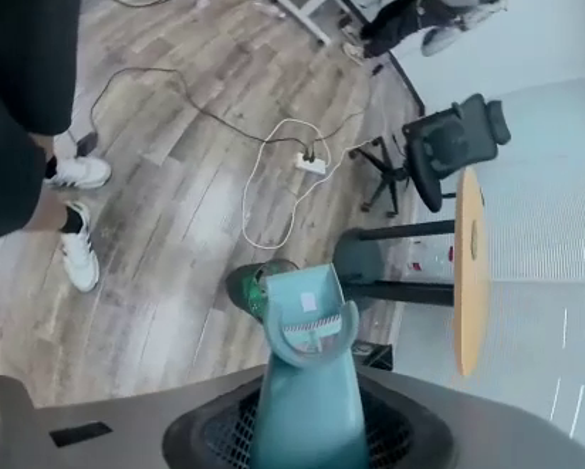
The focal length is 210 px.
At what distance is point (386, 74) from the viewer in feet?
6.555

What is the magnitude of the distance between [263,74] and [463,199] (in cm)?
113.3

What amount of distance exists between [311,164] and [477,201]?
876 mm

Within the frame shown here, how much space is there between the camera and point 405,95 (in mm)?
2251

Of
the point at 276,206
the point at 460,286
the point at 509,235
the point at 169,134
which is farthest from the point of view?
the point at 509,235

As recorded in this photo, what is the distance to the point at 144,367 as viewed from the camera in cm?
61.6

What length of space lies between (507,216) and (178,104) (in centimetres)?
216.9

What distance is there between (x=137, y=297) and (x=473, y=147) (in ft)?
7.020

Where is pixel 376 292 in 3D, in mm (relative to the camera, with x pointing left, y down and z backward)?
(-438, 296, -1036)

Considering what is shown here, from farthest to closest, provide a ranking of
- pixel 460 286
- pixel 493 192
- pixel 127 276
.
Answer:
pixel 493 192 → pixel 127 276 → pixel 460 286

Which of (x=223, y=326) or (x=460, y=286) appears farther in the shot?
(x=223, y=326)

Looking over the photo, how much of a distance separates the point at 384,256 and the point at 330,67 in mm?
1498

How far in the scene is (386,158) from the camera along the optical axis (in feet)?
4.906

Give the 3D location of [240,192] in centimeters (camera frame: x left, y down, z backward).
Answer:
(22.5, -18.3, -93.2)

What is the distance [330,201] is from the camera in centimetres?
125.7

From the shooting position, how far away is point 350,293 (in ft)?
3.922

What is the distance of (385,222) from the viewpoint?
162.7cm

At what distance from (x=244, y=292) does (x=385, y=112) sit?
2060 millimetres

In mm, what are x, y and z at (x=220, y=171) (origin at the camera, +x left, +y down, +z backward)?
(302, -268, -888)

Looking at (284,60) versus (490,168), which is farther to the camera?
(490,168)

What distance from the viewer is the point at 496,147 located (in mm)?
1173

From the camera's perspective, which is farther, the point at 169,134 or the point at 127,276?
the point at 169,134

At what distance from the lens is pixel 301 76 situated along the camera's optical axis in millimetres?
1216
